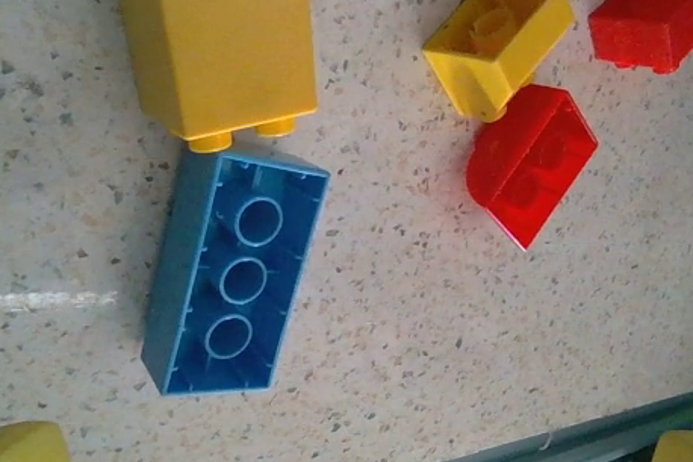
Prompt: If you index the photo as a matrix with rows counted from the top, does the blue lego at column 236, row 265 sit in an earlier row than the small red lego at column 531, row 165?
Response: No

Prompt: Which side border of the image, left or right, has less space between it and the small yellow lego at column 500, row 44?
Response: Right

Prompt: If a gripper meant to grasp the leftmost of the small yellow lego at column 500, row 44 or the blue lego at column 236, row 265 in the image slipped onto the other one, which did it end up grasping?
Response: The small yellow lego

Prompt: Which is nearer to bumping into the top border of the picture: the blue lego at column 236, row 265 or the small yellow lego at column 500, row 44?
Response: The small yellow lego

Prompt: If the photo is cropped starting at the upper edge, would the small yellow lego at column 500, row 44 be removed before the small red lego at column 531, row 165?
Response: Yes

